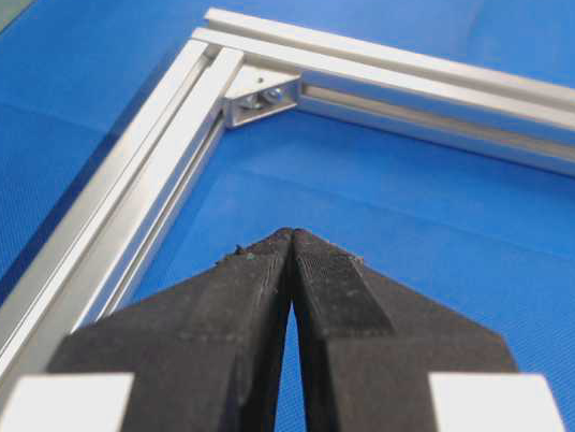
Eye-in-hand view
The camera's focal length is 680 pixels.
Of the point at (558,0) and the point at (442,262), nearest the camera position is the point at (442,262).
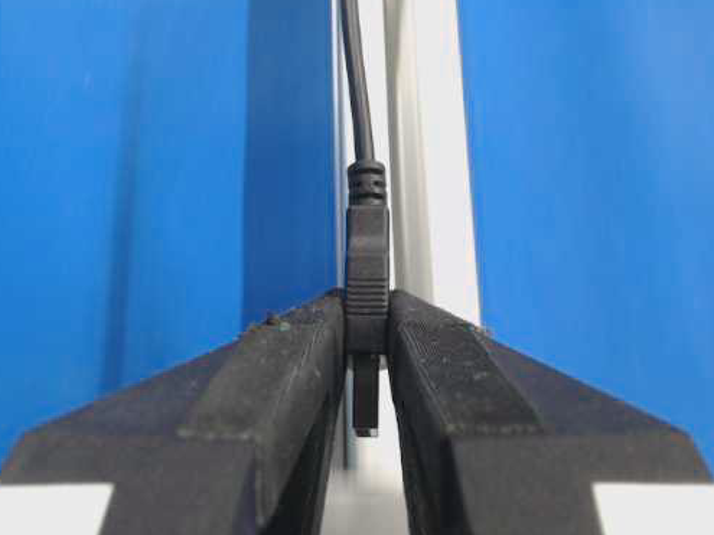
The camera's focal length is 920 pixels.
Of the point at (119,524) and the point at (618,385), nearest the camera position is the point at (119,524).
